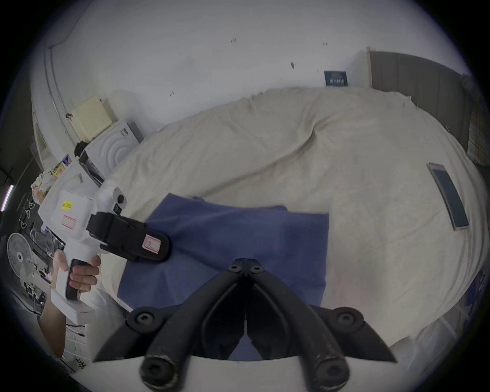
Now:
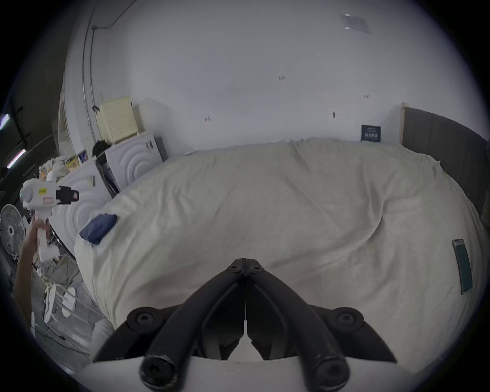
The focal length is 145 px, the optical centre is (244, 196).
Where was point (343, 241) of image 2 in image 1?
[267, 157]
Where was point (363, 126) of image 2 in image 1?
[326, 73]
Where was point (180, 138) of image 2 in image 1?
[151, 118]
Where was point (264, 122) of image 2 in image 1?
[224, 84]
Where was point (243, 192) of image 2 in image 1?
[193, 143]
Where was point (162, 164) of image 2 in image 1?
[138, 145]
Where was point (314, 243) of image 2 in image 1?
[238, 163]
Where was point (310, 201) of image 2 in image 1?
[245, 135]
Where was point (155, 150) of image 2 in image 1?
[131, 134]
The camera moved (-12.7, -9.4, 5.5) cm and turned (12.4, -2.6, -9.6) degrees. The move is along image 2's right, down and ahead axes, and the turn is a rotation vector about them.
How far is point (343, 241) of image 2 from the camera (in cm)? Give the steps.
Match in image 1: (267, 157)
Lens distortion: too large to triangulate
Estimated depth ~ 23.1 cm
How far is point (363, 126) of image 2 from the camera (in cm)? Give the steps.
Match in image 1: (326, 73)
Lens distortion: too large to triangulate
Estimated depth ~ 73.5 cm
